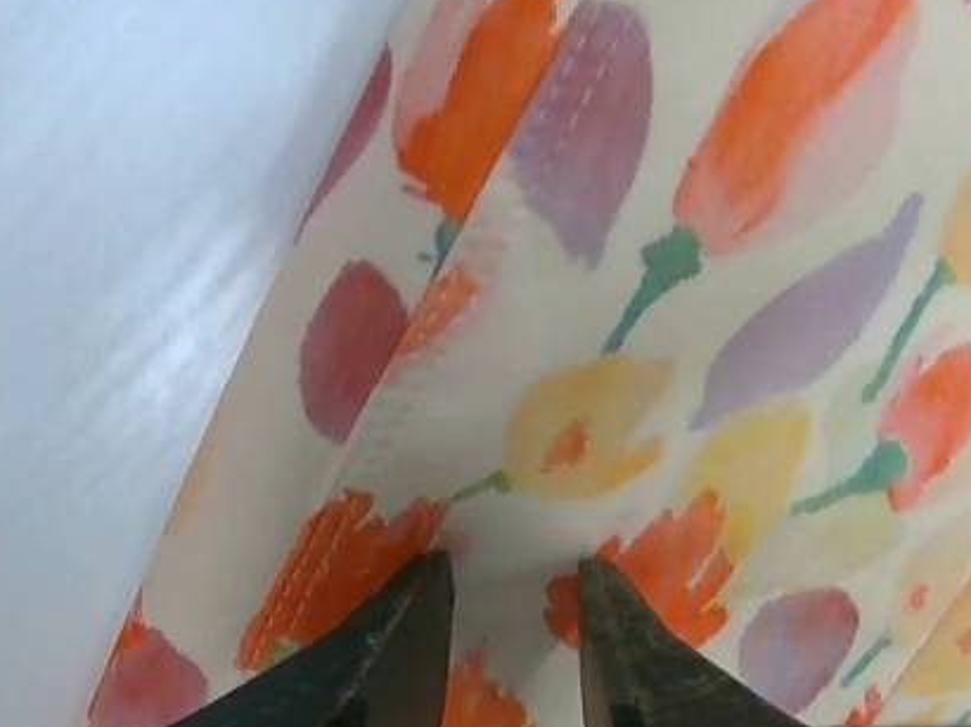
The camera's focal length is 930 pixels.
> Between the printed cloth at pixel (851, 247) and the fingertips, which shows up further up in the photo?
In the photo, the printed cloth at pixel (851, 247) appears further up.
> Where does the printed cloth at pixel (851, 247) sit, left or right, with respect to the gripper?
It's right for the printed cloth at pixel (851, 247).
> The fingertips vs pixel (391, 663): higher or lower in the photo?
In the photo, the fingertips appear higher than pixel (391, 663).
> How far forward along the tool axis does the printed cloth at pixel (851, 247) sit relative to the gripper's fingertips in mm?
Estimated 27 millimetres.
